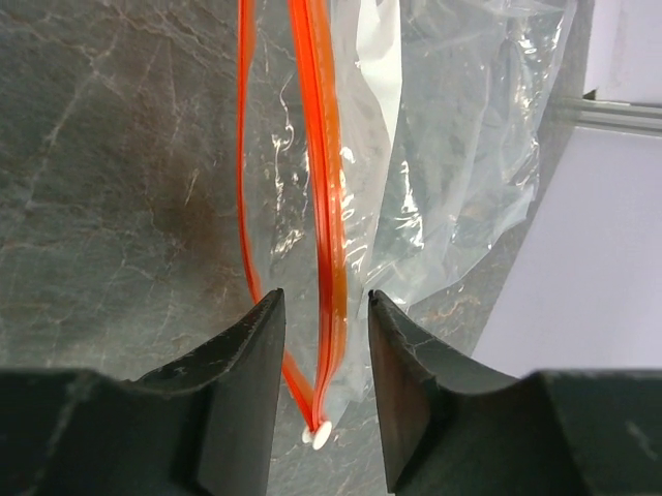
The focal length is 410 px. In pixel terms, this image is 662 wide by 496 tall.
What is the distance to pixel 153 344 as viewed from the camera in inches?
5.59

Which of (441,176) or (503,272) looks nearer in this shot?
(441,176)

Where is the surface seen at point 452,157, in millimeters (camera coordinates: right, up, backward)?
(88, 66, -290)

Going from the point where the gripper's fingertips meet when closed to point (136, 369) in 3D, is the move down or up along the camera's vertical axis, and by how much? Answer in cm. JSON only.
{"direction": "down", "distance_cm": 2.5}

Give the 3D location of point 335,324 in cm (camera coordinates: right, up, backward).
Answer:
(0.2, -2.5, -13.5)

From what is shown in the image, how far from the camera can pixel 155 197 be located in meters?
0.12

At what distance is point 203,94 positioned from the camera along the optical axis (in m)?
0.13

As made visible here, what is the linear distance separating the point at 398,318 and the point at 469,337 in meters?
0.44

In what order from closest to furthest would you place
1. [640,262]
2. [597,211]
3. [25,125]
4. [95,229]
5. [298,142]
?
[25,125], [95,229], [298,142], [640,262], [597,211]

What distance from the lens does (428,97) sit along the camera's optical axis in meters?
0.24

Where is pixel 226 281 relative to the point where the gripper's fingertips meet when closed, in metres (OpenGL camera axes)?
(-0.040, 0.004, -0.010)

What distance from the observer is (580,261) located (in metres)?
0.58

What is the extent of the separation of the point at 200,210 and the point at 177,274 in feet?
0.08

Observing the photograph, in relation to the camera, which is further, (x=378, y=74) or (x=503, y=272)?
(x=503, y=272)

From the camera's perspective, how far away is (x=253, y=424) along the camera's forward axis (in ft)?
0.29

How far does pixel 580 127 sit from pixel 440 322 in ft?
1.61

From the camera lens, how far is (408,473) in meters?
0.08

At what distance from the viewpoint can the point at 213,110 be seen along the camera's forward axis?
0.431 ft

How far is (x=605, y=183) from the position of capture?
612mm

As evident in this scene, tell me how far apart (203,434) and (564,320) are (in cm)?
61.4

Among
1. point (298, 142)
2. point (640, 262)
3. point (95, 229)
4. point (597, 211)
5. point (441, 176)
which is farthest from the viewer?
point (597, 211)

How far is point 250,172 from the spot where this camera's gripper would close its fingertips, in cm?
5.4

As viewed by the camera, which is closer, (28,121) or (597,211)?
(28,121)

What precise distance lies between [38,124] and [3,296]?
0.04m

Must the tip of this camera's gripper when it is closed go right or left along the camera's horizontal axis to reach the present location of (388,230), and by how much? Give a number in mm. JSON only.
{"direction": "right", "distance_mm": 37}

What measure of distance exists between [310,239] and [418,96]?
0.349ft

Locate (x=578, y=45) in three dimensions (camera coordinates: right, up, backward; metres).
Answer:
(0.300, 0.246, -0.483)
